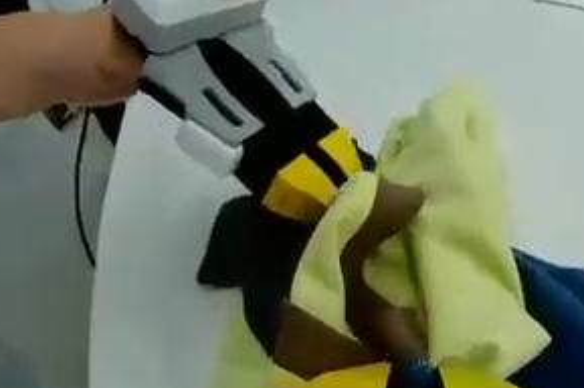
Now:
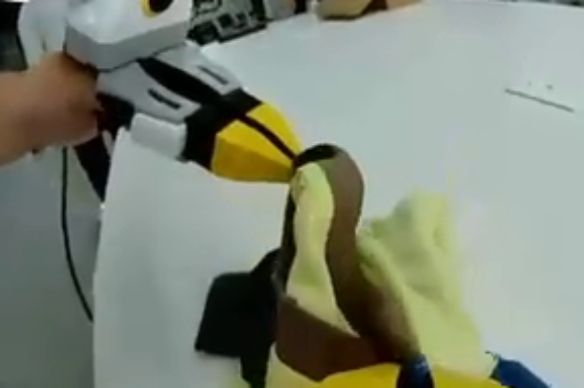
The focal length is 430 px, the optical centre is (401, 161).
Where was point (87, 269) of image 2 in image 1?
[94, 219]
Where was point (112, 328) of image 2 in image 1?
[113, 272]
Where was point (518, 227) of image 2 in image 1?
[562, 126]
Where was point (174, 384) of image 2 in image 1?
[172, 326]
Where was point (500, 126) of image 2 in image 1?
[532, 32]
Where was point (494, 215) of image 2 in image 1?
[533, 116]
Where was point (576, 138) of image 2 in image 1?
out of view
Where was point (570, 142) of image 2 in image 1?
out of view
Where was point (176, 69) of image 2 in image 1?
moved
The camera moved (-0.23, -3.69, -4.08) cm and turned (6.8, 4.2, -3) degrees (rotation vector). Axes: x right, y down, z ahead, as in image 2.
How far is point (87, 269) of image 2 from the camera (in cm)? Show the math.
Same point in image 1: (94, 219)
Lens distortion: too large to triangulate
Estimated depth ≈ 38.6 cm
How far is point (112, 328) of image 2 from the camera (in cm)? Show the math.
Same point in image 1: (113, 272)
Lens distortion: too large to triangulate
Estimated depth ≈ 28.7 cm
